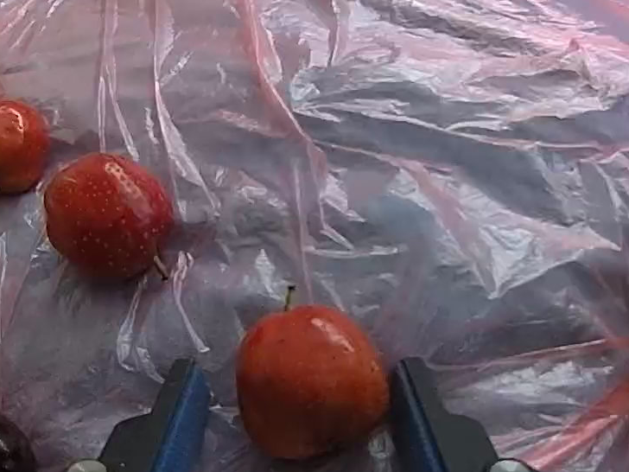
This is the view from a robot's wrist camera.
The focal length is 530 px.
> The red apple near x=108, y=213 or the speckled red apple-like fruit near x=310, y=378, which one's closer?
The speckled red apple-like fruit
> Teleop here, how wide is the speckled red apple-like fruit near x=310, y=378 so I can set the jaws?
3cm
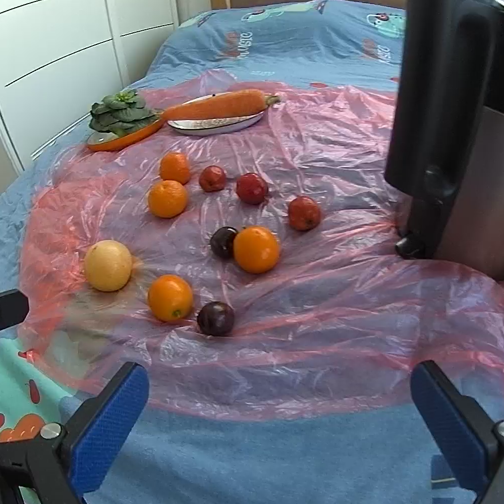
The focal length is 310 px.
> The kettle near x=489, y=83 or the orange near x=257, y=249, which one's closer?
The kettle
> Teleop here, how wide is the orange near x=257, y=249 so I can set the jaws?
4cm
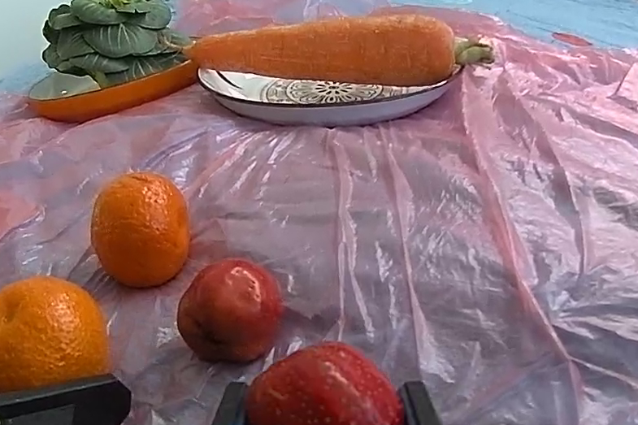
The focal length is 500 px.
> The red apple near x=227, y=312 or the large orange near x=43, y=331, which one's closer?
The large orange
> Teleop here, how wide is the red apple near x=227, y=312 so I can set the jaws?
3cm
